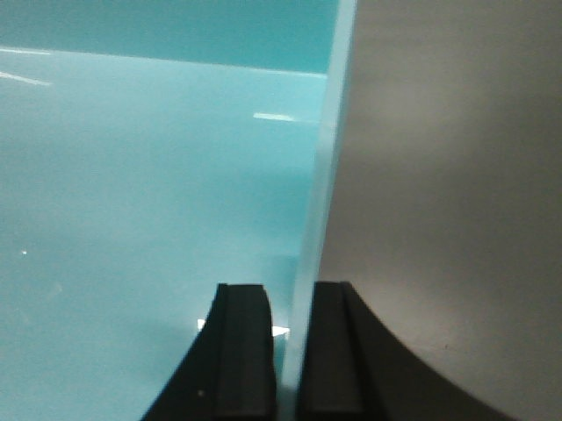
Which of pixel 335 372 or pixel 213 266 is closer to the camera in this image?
pixel 335 372

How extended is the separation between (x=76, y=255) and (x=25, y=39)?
10.7 cm

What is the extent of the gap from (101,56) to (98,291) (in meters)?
0.11

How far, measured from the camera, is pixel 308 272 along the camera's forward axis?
0.11 metres

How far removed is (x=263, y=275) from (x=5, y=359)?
0.12m

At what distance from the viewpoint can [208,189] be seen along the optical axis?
0.20 metres

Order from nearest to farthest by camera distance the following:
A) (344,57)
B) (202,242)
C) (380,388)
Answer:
(380,388)
(344,57)
(202,242)

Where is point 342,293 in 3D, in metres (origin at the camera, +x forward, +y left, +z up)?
(0.105, -0.015, -0.024)

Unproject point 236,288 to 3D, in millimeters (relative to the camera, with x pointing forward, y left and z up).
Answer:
(108, 11, -23)

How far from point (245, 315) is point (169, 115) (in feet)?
0.44

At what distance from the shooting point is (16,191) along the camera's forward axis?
0.21m

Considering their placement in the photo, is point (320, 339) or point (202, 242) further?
point (202, 242)

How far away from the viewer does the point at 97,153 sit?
208mm

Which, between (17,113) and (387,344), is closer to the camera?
(387,344)

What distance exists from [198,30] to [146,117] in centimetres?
4.8

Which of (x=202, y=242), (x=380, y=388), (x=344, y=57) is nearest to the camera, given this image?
(x=380, y=388)

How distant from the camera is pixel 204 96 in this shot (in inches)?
8.07

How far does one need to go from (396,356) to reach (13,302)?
0.634 feet

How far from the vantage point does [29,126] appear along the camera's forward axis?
0.21 metres

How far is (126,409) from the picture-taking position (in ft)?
0.64

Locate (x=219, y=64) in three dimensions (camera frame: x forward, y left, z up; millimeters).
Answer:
(204, 29, 62)

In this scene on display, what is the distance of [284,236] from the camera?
0.21m

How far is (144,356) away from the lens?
20.0 cm
